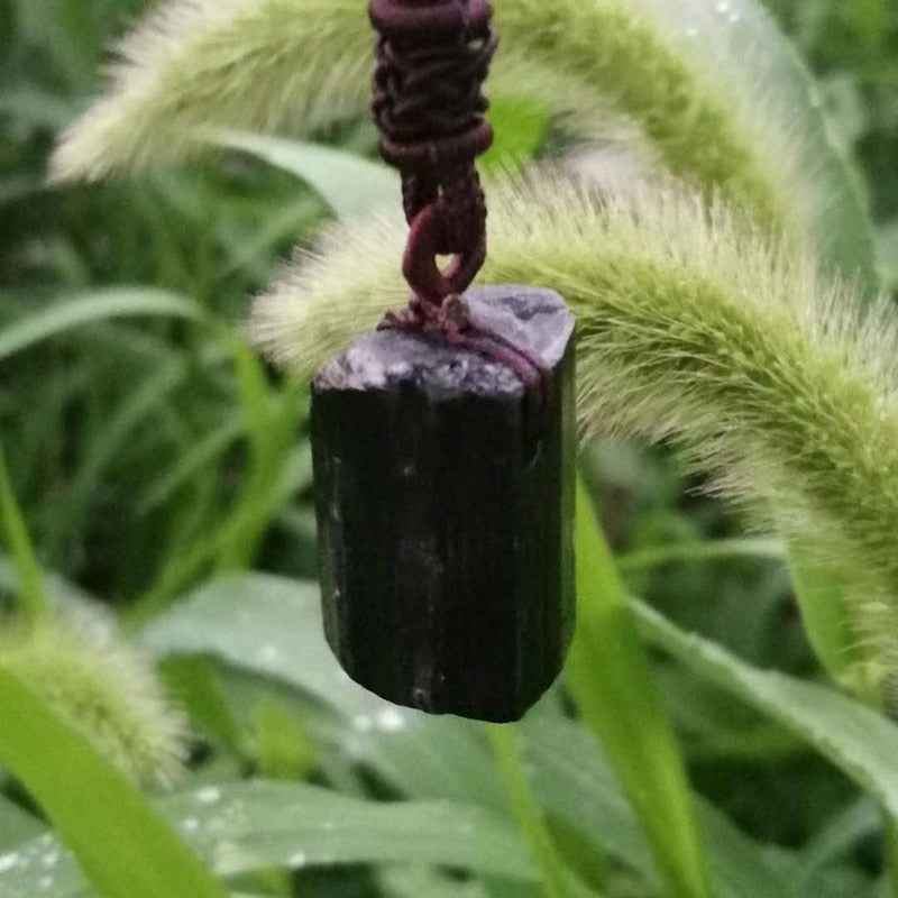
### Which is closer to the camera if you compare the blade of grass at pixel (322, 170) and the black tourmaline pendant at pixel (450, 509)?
The black tourmaline pendant.

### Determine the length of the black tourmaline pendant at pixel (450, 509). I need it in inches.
Approximately 0.9 in.

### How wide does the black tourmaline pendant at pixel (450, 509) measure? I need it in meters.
Approximately 0.014 m.

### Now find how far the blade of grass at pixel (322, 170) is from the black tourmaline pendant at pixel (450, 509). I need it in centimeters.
Approximately 6.8 cm.

